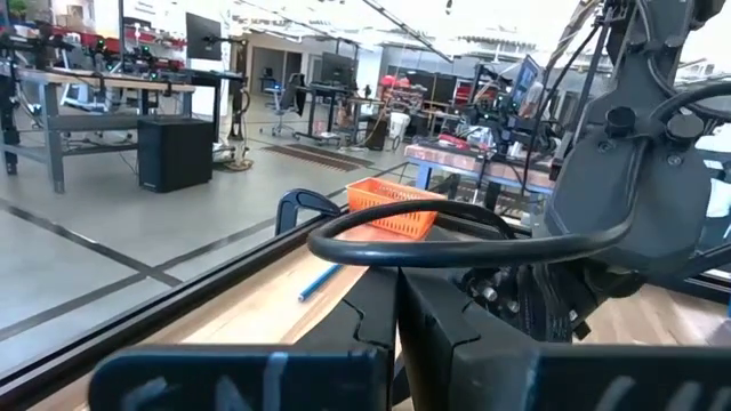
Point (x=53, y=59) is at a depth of 2.8 metres.
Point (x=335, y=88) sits 5.0 metres from the camera.
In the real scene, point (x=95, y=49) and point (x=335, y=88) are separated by 2.6 metres, point to point.
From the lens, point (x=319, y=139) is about 5.4 metres away.
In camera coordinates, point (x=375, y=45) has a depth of 4.8 metres.
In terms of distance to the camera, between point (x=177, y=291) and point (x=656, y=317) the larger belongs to point (x=656, y=317).
